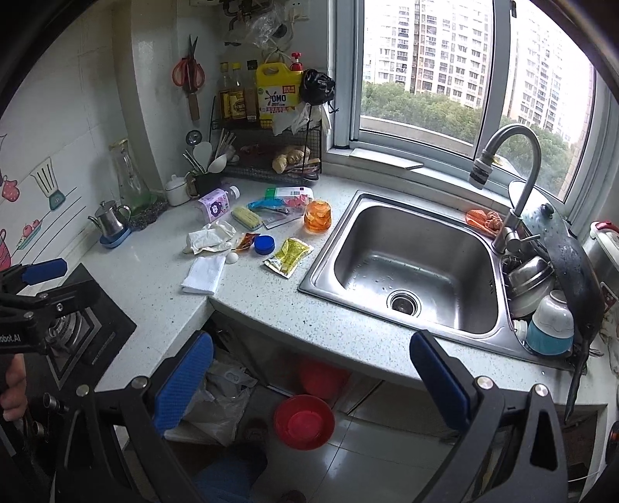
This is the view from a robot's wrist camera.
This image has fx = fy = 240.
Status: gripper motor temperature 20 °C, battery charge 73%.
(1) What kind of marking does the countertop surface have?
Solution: Small dark speckles on white
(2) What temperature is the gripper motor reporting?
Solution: The gripper motor is reporting 20 °C.
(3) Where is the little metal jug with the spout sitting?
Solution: It is on a small blue coaster-like base on the counter, next to the stove.
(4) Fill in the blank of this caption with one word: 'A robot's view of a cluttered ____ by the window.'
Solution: Kitchen
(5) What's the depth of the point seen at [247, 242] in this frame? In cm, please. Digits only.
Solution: 49.5
